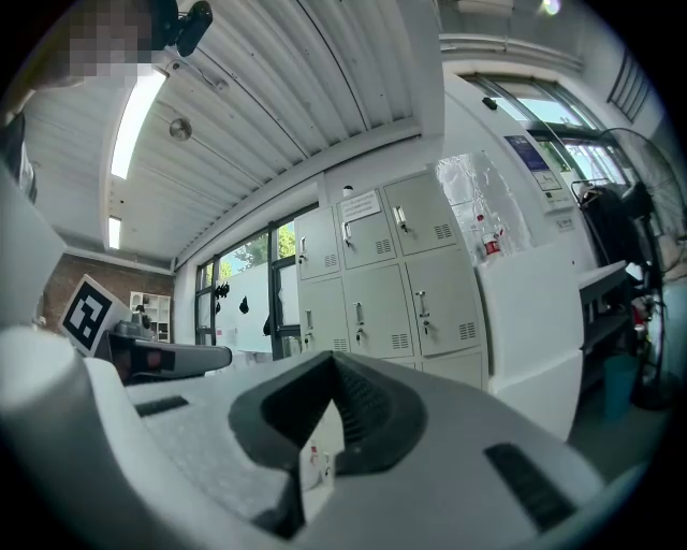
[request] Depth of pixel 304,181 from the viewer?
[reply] Around 168.8 centimetres.
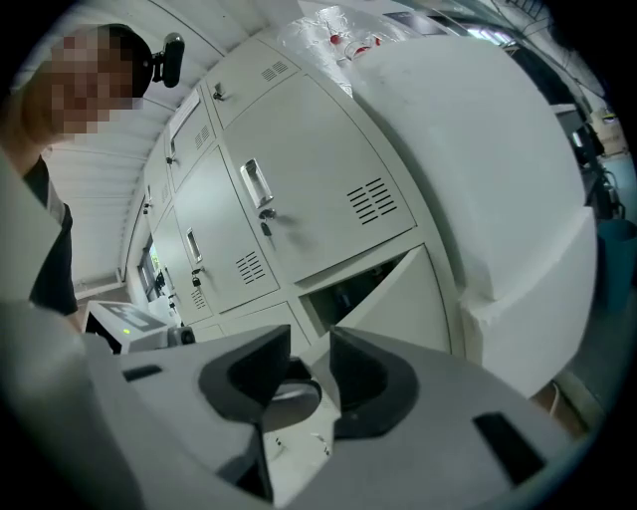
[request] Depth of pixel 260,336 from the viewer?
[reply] Around 8.5 centimetres.
